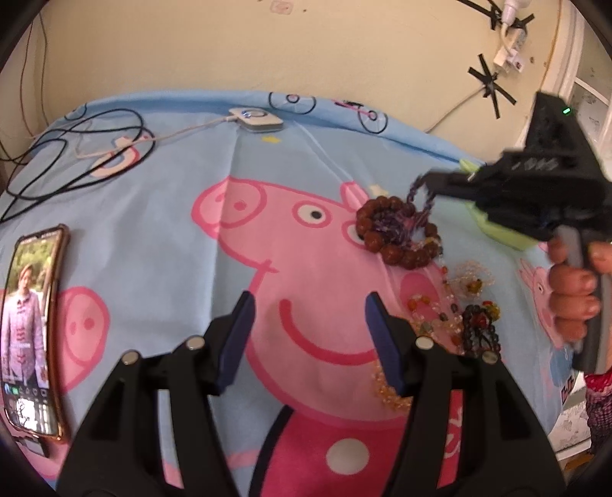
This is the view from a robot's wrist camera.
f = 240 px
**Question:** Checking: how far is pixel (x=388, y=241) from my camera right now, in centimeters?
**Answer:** about 18.8 centimetres

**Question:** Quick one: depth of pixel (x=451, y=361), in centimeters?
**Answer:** about 6.2 centimetres

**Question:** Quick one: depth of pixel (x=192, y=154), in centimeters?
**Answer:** about 23.1 centimetres

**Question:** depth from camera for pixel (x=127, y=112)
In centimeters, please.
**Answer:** about 27.2 centimetres

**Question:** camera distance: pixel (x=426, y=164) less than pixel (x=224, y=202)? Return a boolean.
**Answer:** false

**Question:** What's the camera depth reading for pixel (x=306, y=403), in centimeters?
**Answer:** about 10.3 centimetres

